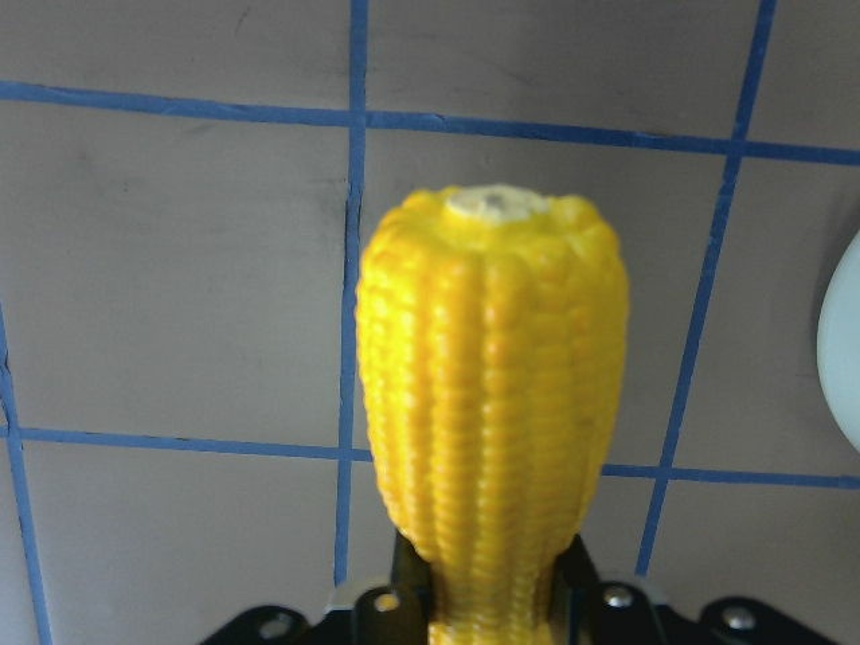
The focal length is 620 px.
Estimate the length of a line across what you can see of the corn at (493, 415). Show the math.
Physical size ≈ 4.9 cm
Endpoints: (368, 415), (614, 415)
Size in the image = 614 - 368 = 246 px
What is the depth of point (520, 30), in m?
0.372
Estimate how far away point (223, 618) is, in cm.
51.1
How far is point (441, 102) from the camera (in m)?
0.385
